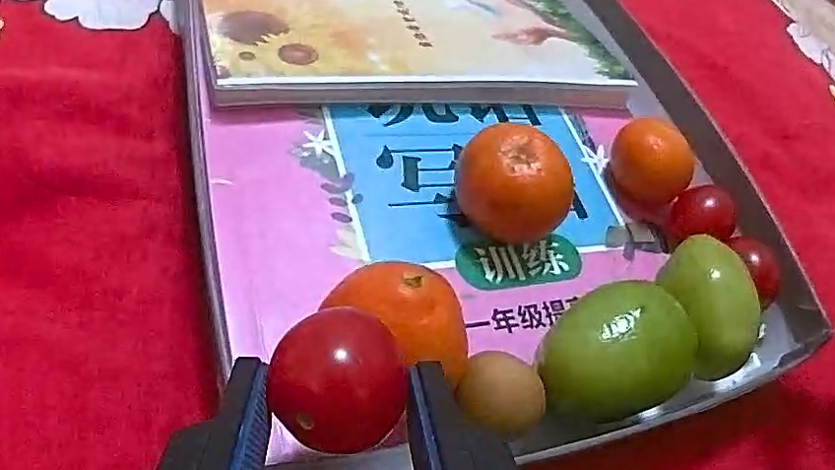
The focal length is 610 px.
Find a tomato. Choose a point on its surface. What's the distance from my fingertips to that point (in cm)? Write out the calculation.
Where the fingertips would meet: at (342, 378), depth ≈ 13.1 cm
Tomato: at (337, 374), depth ≈ 11.1 cm
Forward = object depth - fingertip depth = 11.1 - 13.1 = -2.0 cm
Right of the fingertips ≈ -0.1 cm
Down from the fingertips ≈ -0.6 cm
Distance = √(forward² + right² + down²) = √((-2.0)² + (-0.1)² + (-0.6)²) = 2.1 cm
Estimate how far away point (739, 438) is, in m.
0.184
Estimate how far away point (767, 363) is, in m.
0.192
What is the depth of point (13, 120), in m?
0.193
